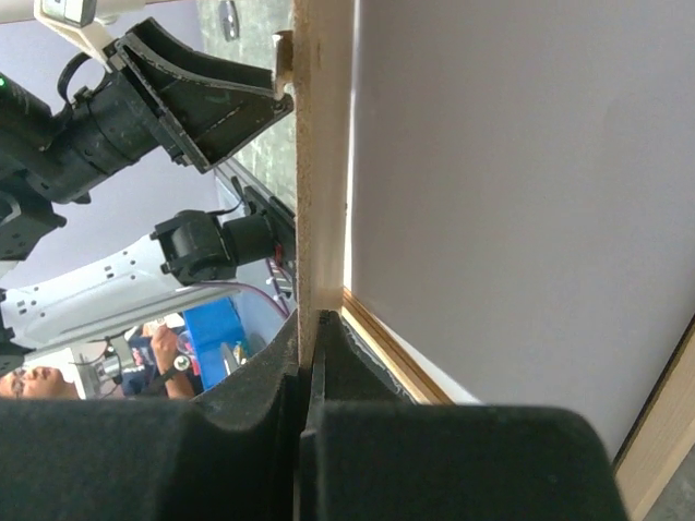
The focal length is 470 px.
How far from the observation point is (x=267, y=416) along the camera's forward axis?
0.216 feet

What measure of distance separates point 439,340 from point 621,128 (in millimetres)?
213

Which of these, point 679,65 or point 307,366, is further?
point 679,65

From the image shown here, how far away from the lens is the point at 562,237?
0.245m

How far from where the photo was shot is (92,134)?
0.331m

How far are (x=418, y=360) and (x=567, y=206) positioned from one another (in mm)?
215

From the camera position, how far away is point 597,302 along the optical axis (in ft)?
0.781

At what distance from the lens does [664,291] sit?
0.207 m

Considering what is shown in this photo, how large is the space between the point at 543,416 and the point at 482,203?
269mm

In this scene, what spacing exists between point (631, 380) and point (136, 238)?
82.3 cm

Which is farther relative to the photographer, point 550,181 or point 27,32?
point 27,32

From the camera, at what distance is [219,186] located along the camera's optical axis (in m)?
0.875

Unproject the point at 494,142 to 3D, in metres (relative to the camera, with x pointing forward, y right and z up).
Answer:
(0.267, 0.082, 0.066)

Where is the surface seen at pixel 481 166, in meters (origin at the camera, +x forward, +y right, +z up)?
(0.281, 0.079, 0.056)

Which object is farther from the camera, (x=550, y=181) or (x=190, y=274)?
(x=190, y=274)

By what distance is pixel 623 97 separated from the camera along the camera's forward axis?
19.8cm

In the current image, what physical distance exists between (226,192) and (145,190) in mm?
143

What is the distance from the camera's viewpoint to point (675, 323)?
207 mm

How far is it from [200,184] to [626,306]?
78.7 centimetres

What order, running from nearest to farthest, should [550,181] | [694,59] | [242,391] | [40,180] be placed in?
[242,391], [694,59], [550,181], [40,180]

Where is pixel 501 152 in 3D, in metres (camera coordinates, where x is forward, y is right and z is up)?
(0.266, 0.086, 0.061)

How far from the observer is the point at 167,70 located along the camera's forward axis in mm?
300

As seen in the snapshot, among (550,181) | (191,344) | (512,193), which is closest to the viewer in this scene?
(550,181)
